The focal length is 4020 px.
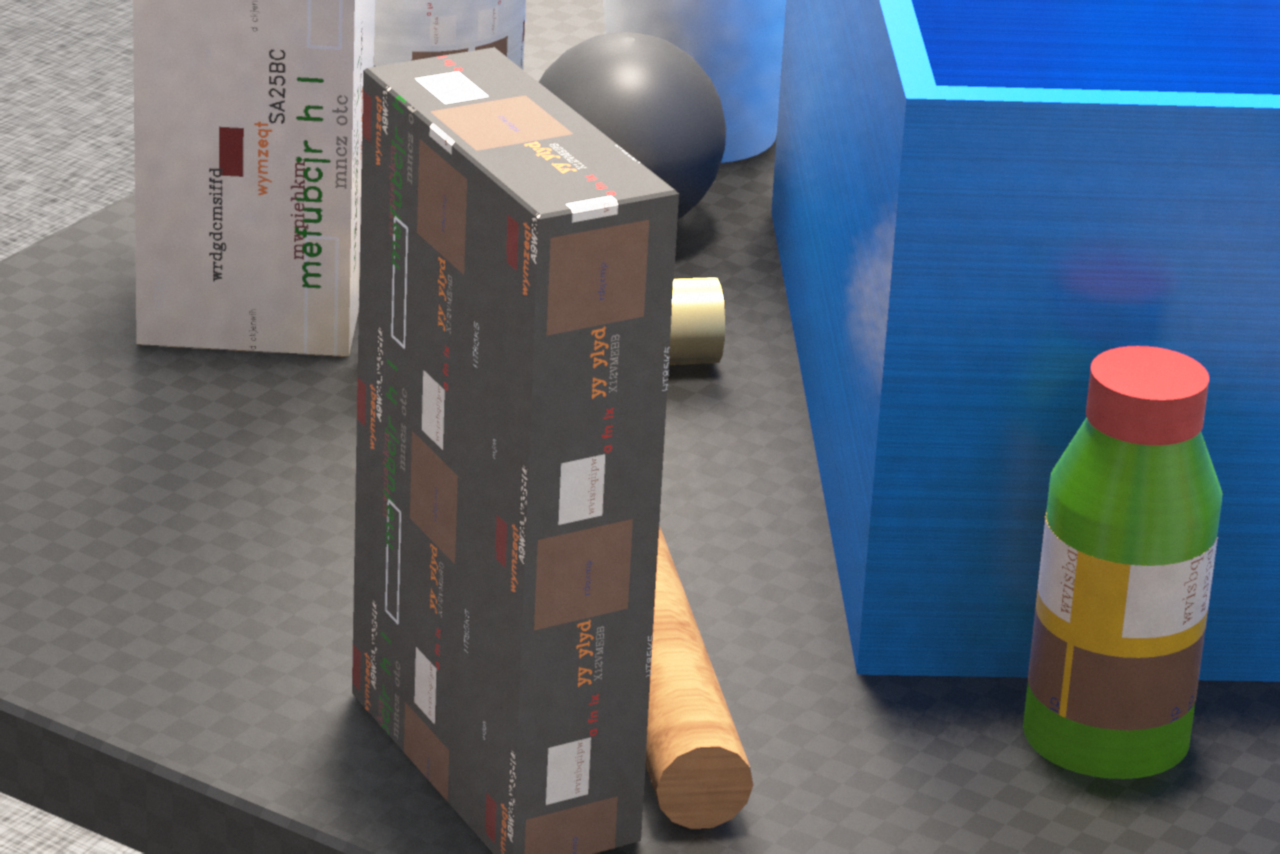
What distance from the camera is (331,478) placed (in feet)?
3.860

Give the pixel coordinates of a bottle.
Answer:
[1126, 572]

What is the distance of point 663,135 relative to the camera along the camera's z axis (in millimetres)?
1296

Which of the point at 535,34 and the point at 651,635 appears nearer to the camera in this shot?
the point at 651,635

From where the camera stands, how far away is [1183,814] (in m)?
1.039

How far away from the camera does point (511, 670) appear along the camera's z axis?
97.5 cm

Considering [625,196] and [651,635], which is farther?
[651,635]

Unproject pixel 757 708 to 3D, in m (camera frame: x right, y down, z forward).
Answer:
(0.031, 0.075, 1.075)

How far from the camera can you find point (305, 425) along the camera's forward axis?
3.954 feet

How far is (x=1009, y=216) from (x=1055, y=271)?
20 mm

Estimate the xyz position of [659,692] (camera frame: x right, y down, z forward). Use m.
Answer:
(0.005, 0.068, 1.035)

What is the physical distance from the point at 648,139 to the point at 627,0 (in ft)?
0.299

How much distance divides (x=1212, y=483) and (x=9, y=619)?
328mm

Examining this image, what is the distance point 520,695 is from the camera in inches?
38.34

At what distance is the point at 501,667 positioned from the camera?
980 mm

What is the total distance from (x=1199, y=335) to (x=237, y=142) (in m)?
0.320

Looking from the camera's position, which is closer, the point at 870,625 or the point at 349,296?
the point at 870,625

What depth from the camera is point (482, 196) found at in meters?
0.939
